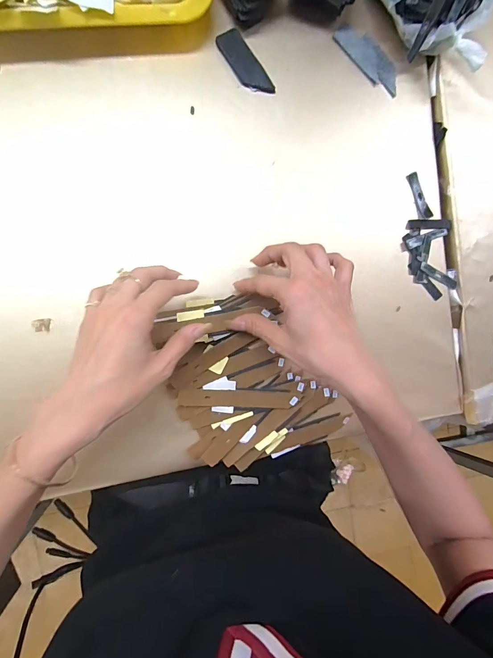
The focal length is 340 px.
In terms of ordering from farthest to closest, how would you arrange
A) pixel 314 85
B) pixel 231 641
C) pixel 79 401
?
pixel 314 85 → pixel 79 401 → pixel 231 641

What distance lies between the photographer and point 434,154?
0.377 metres

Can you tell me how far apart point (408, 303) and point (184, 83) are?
1.064 ft

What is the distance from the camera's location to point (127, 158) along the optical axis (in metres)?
0.331

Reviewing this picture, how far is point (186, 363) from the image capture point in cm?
34.3

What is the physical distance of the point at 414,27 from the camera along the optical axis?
1.088 ft

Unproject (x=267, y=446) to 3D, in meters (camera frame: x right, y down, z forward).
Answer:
(0.021, 0.121, 0.355)

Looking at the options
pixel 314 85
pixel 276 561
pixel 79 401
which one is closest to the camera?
pixel 276 561

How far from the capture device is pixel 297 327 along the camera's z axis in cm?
27.1

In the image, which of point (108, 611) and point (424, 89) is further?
point (424, 89)

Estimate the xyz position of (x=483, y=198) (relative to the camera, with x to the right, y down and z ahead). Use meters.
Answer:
(0.267, -0.146, 0.386)

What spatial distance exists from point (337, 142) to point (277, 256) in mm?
162

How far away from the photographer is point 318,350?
0.266 meters

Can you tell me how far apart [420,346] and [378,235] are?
13.5 centimetres

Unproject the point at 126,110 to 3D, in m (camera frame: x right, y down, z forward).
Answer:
(-0.113, -0.207, 0.324)

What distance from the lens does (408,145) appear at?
0.377 m

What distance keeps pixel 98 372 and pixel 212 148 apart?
246 mm

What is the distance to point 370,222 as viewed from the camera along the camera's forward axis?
37.5 centimetres

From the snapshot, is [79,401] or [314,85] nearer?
[79,401]

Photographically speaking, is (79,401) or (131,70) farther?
(131,70)

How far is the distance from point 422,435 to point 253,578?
0.576ft

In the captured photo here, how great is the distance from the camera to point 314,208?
365 mm

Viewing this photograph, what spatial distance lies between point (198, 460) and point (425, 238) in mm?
344
